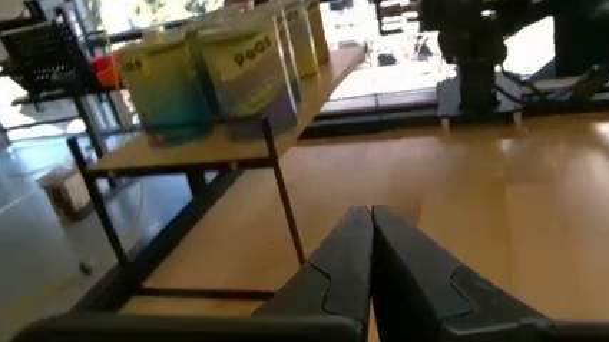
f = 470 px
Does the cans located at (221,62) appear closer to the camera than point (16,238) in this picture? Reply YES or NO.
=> YES
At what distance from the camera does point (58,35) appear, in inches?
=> 85.5 inches
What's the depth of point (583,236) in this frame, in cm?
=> 42.2 centimeters
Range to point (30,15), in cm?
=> 215.4 centimeters
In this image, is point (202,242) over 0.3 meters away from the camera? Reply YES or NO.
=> YES
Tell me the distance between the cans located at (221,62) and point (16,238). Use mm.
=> 2950 millimeters
